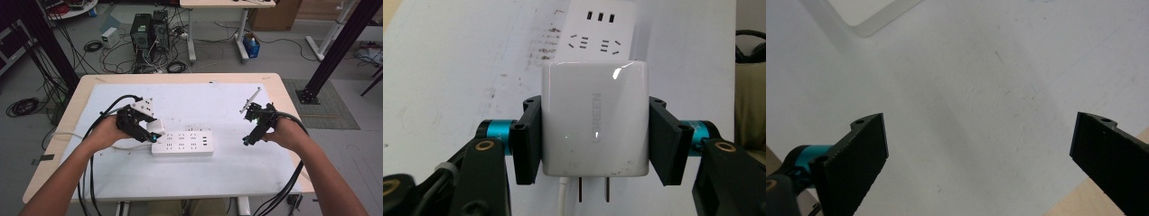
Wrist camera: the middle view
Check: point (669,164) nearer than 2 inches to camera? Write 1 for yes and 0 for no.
0
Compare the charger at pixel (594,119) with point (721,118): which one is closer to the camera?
charger at pixel (594,119)
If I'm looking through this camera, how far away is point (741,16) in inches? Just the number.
37.4
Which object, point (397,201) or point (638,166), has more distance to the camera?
point (638,166)
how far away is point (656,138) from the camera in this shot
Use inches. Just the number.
3.4
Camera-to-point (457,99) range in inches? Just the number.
10.1
